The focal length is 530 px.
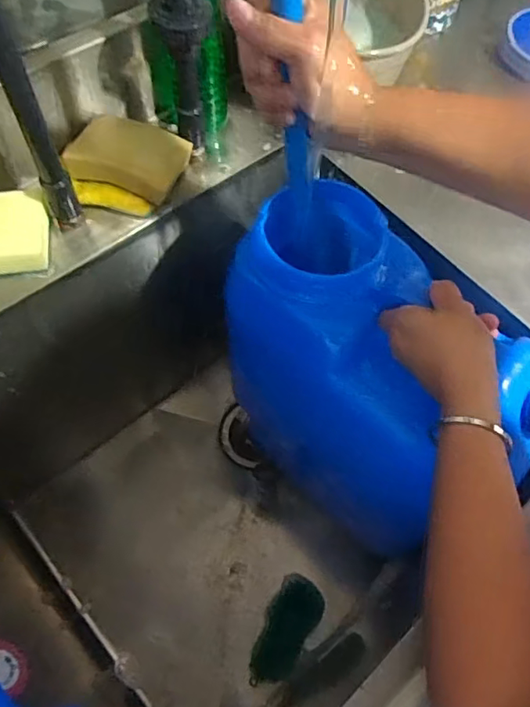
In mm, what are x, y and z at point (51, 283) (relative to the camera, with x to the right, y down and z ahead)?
(-197, -63, 508)

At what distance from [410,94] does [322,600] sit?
617 mm

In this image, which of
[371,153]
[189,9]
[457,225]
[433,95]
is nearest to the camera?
[433,95]

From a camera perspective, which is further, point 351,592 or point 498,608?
point 351,592

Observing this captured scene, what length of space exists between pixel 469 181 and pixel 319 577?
565 millimetres

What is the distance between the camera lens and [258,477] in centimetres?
77.4

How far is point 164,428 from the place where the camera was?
804mm

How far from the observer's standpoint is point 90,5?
0.64 metres

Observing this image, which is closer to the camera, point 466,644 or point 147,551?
point 466,644

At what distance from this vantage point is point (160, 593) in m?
0.70

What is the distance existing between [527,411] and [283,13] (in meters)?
0.33

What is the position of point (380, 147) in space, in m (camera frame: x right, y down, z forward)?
(0.081, -0.143, 0.379)

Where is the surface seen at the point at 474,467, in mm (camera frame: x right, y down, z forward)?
(132, 72, 321)

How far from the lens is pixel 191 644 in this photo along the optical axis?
26.56 inches

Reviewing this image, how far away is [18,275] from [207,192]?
204 mm

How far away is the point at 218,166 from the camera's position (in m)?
0.59

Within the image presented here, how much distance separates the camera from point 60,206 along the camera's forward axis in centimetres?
51.4

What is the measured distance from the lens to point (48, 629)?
65.5 cm

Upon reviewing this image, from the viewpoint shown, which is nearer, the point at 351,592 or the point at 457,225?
the point at 457,225

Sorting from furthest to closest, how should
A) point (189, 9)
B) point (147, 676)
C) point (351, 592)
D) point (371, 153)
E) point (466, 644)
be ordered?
point (351, 592) > point (147, 676) > point (189, 9) > point (371, 153) > point (466, 644)

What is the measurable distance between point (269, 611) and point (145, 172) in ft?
1.79

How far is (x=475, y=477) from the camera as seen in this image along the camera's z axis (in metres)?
0.32

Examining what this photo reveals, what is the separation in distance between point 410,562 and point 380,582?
7.3cm
